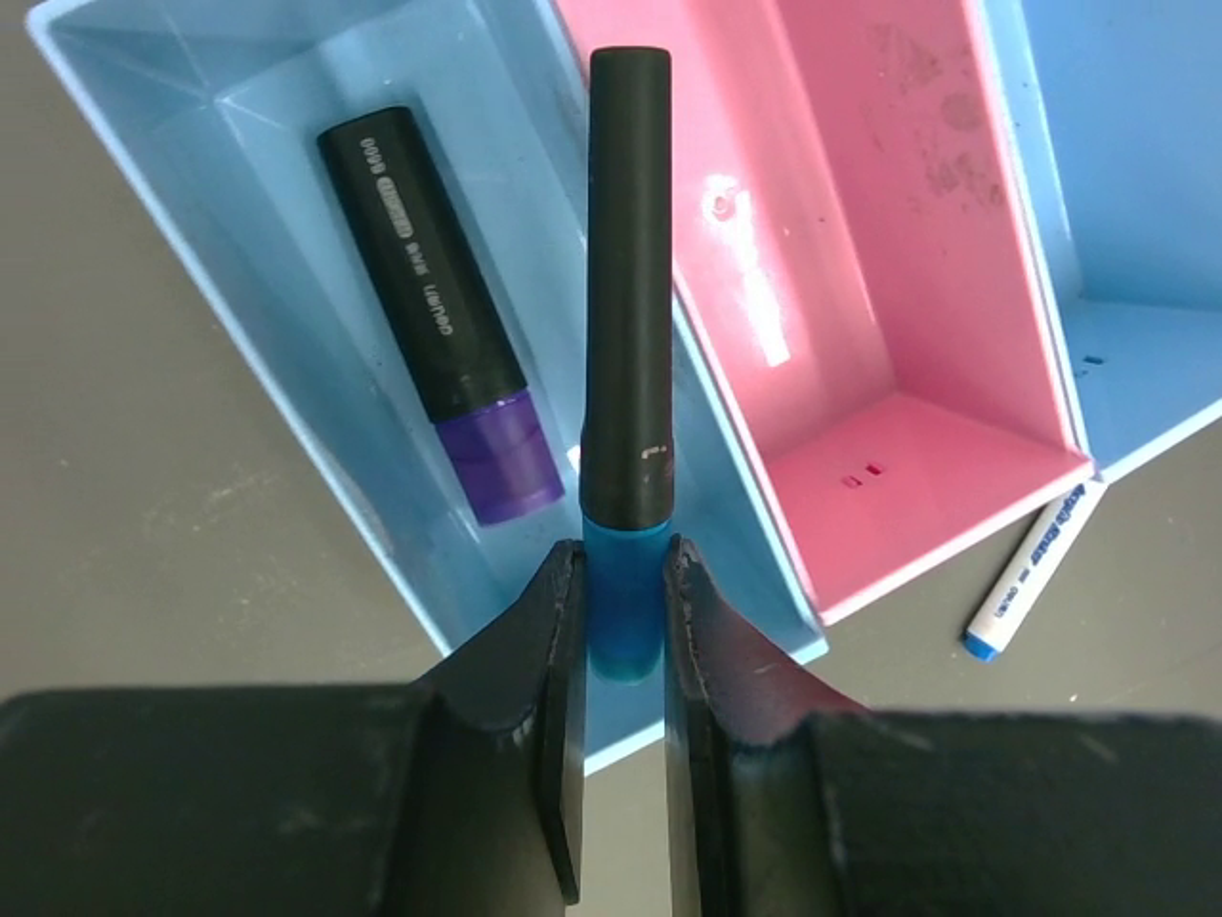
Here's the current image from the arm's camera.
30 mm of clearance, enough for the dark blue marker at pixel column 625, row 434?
Yes
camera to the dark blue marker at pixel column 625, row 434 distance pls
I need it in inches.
4.7 in
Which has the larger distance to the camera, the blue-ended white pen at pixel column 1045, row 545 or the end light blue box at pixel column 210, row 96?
The blue-ended white pen
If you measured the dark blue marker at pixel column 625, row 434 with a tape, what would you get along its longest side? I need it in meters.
0.103 m
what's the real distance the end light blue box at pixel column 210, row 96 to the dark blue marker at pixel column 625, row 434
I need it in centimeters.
13.4 cm
